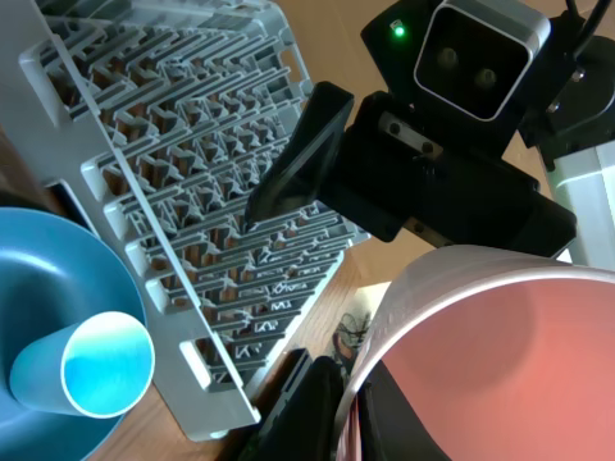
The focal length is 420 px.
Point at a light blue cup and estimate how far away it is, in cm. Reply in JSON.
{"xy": [82, 369], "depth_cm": 35.0}
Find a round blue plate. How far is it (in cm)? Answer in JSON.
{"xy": [26, 274], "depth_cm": 34.4}
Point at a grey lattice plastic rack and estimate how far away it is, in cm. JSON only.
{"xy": [137, 122], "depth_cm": 47.9}
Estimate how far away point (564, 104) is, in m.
0.235
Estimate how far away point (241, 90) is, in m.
0.690
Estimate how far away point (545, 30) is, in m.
0.156
